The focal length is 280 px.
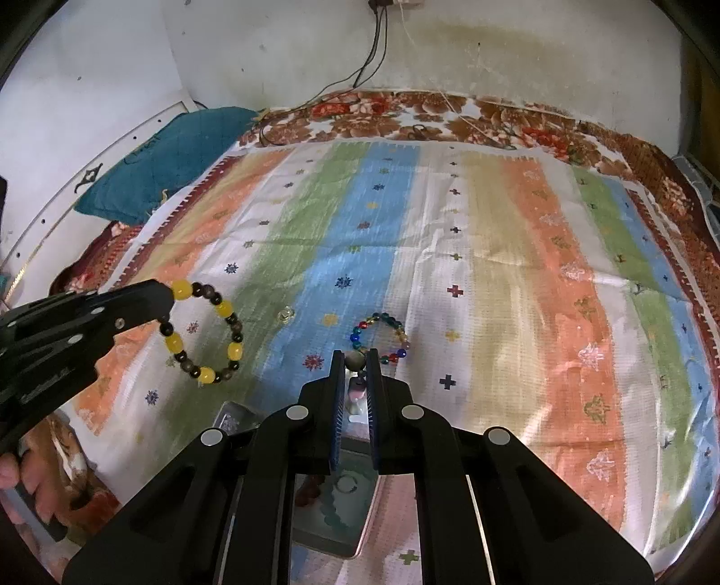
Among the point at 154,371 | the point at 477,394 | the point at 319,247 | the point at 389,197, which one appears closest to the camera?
the point at 477,394

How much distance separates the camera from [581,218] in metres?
0.389

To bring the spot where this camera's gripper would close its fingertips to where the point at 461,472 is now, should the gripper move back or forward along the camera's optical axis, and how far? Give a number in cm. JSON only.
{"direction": "back", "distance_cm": 7.6}

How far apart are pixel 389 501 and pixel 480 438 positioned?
6.99 inches

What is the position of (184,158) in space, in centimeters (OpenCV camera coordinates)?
(-53.1, -41.1, 64.2)

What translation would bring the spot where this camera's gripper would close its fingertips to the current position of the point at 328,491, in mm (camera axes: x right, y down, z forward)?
(-28, 138, 70)

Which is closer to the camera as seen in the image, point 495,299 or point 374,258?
point 495,299

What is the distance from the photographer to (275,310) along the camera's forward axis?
0.342m

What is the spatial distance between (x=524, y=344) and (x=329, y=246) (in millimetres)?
295

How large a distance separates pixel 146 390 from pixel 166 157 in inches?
27.71

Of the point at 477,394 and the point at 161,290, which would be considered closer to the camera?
the point at 161,290

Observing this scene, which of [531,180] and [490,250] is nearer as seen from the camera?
[490,250]

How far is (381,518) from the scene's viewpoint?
0.573 ft

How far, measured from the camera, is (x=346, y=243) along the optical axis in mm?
403

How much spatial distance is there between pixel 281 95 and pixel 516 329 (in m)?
1.078

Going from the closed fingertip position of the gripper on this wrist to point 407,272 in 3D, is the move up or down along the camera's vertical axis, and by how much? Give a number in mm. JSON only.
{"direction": "up", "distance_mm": 64}

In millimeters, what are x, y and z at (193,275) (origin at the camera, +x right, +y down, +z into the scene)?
(-277, -31, 403)

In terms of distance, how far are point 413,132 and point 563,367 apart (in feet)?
2.187

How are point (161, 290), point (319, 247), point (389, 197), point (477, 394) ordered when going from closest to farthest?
1. point (161, 290)
2. point (477, 394)
3. point (319, 247)
4. point (389, 197)

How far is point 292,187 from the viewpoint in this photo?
20.83 inches

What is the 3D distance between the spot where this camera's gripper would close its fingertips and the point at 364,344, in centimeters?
16.8

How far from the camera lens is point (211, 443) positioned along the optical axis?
60 mm

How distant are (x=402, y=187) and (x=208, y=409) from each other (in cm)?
46.2

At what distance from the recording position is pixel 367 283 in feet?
1.146

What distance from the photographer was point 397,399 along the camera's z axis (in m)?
0.089

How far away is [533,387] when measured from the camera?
23.3 cm

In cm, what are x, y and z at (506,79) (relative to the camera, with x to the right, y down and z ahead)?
(46.5, -68.2, 58.5)
